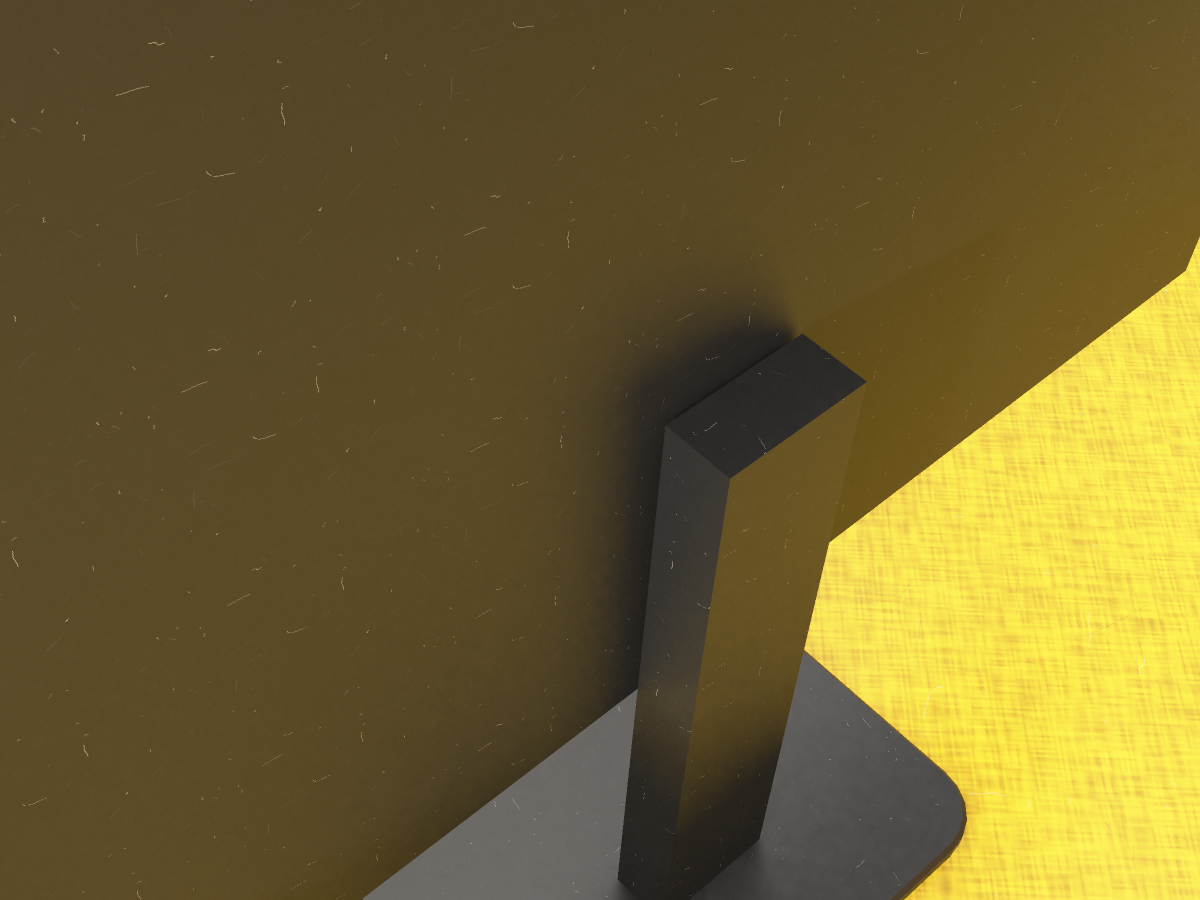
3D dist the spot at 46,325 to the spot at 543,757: 296 mm
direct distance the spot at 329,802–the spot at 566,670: 90 mm
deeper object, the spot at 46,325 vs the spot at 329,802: the spot at 329,802
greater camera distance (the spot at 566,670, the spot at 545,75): the spot at 566,670
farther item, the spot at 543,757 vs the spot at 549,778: the spot at 549,778
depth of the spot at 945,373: 587 mm
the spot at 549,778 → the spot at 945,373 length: 239 mm
